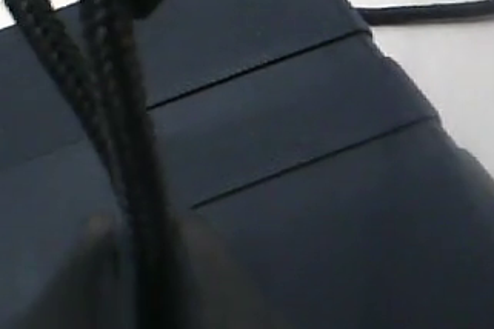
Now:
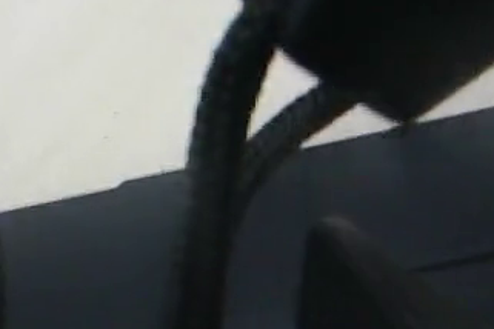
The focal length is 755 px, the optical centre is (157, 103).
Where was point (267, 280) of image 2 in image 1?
[58, 125]
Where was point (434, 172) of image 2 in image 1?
[206, 3]
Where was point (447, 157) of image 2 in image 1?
out of view
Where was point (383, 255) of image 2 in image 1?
on the gripper
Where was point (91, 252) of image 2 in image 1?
out of view
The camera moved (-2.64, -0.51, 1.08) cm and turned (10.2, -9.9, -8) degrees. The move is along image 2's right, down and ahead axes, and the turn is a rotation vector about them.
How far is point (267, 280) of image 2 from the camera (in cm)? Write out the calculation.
Same point in image 1: (58, 125)
Lens distortion: small
With the camera's turn undone = (58, 125) rotated by (-10.2, 9.9, 8) degrees = (177, 256)
Disparity in x = 177 − 267 = -90 px
Pixels from centre = 177 − 157 = 20 px
Depth = (focal length × move right − pixels from centre × move ahead) / disparity = (755 × (-2.64) − 20 × 1.08) / (-90) = (-1993.2 − 21.6) / (-90) = -2014.8 / (-90) = 22.4 cm
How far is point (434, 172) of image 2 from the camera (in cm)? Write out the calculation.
Same point in image 1: (206, 3)
Lens distortion: small
With the camera's turn undone = (206, 3) rotated by (-10.2, 9.9, 8) degrees = (343, 154)
Disparity in x = 343 − 434 = -91 px
Pixels from centre = 343 − 157 = 186 px
Depth = (focal length × move right − pixels from centre × move ahead) / disparity = (755 × (-2.64) − 186 × 1.08) / (-91) = (-1993.2 − 200.88) / (-91) = -2194.08 / (-91) = 24.1 cm
